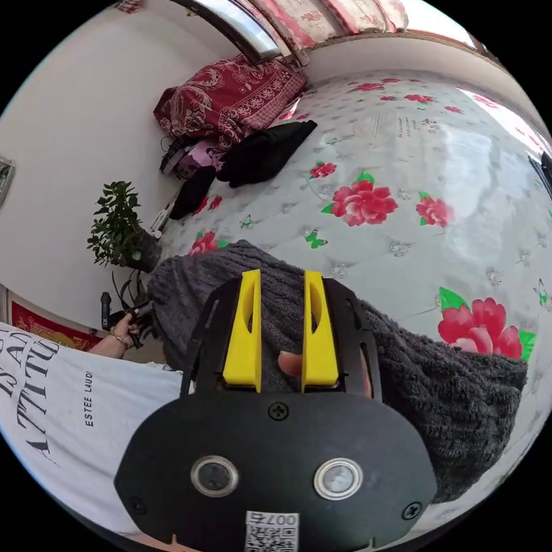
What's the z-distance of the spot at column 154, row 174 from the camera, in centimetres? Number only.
84

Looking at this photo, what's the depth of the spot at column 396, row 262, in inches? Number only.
9

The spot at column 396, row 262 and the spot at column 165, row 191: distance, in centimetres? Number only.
126

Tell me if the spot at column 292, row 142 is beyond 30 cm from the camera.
yes

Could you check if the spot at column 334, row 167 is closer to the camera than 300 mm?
no

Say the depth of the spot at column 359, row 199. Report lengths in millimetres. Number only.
314

